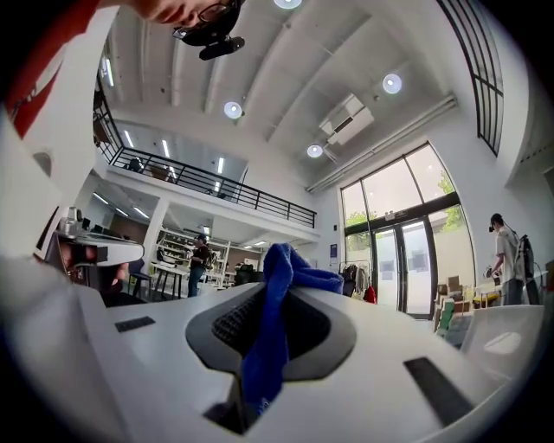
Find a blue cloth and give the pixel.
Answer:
(275, 320)

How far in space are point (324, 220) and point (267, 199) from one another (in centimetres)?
233.5

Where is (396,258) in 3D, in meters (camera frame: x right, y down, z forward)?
(3.119, 1.027, 2.629)

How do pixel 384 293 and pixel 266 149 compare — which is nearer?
pixel 384 293

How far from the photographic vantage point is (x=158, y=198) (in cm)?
284.7

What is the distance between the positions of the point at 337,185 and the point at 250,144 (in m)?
3.778

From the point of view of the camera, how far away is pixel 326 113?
350.2 cm

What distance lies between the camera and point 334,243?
13.960ft

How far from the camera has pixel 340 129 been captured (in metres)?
2.838

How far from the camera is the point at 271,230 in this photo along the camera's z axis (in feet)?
13.584

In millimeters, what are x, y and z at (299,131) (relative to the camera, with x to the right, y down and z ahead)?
(805, -3294, 4308)

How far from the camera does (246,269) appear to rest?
2889mm

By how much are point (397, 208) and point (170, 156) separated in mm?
9589

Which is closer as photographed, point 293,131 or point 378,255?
point 378,255

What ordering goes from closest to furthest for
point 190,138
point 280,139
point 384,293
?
point 384,293, point 190,138, point 280,139

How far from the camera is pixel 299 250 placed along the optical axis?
568.3cm

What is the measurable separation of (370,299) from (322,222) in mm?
3133

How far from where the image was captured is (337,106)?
2.718 meters
